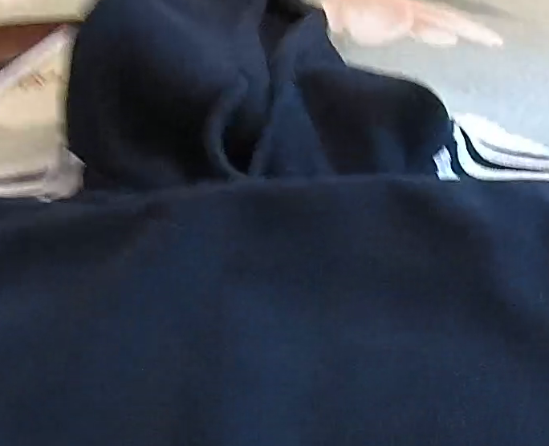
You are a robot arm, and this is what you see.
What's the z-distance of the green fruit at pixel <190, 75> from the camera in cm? not visible
